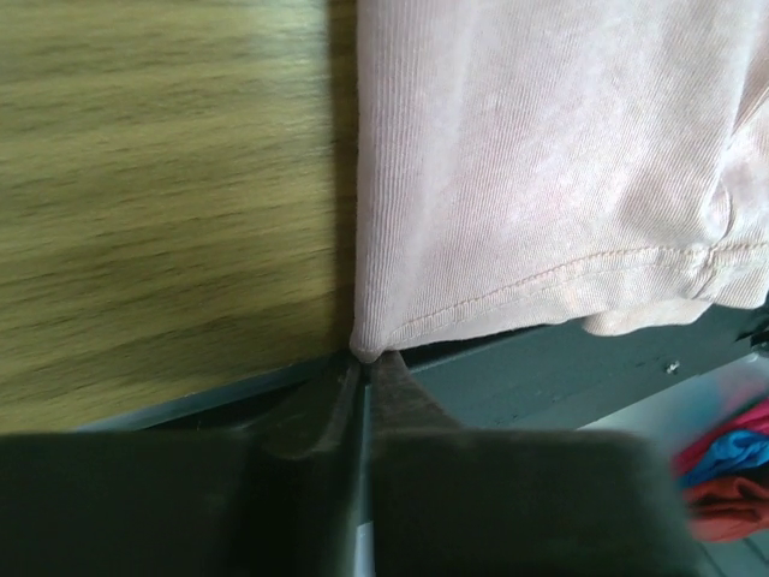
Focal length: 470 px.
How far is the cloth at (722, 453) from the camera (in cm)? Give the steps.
True size ≈ 3.8 cm
Edges: (718, 439), (728, 473)
Apparent size = √((728 − 718)² + (473 − 439)²) = 35 px
Depth = focal length × true size ÷ apparent size = 470 × 3.8 ÷ 35 = 51.0 cm
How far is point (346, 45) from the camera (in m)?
0.071
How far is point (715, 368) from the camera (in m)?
0.319
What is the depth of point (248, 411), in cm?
12.8
